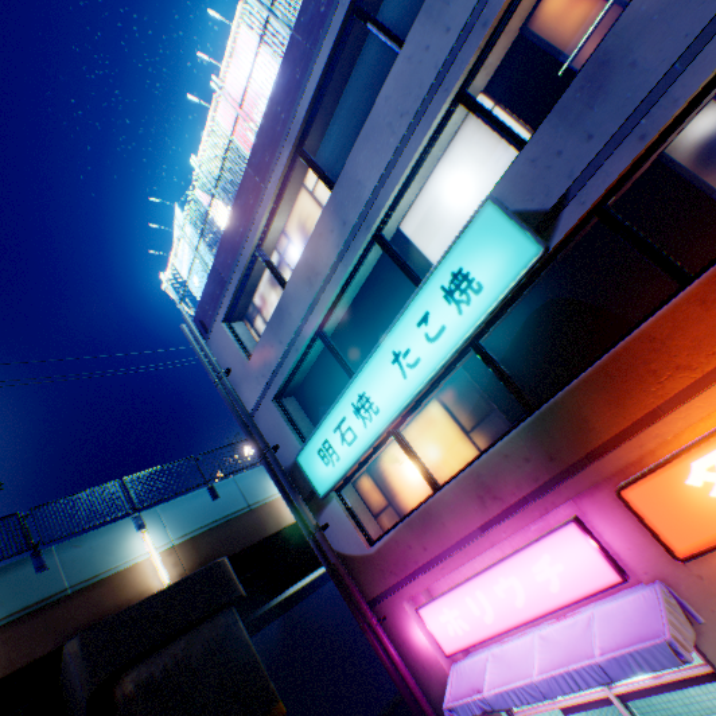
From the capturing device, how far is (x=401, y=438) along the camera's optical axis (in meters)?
9.05

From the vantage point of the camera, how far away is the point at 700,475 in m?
5.57

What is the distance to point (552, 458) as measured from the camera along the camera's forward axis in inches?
267

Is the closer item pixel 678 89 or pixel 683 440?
pixel 678 89

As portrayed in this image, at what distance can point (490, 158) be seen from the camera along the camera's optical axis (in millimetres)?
7485

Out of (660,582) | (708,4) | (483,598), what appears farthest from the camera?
(483,598)

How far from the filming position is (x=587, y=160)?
595 cm

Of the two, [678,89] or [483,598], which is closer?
[678,89]

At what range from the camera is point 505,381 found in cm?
728

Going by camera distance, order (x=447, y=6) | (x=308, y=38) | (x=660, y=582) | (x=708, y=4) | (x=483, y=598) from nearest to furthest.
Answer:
(x=708, y=4) < (x=660, y=582) < (x=447, y=6) < (x=483, y=598) < (x=308, y=38)

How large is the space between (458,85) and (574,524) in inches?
287

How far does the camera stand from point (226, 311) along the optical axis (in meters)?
12.7

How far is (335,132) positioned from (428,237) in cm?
347

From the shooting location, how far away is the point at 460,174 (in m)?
7.89

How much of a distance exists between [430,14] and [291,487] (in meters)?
10.3

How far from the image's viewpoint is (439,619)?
29.4 feet

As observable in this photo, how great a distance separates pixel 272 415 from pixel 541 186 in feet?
28.0

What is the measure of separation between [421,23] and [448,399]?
6512 millimetres

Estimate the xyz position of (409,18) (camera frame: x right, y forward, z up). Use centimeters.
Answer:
(96, 821, 620)

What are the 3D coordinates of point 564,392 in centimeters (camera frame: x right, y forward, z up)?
(317, 653, -54)

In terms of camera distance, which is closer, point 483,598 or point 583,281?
point 583,281

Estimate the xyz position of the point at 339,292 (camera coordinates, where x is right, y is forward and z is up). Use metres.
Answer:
(-0.40, 9.64, 1.42)

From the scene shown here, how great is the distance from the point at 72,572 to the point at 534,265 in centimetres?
1372
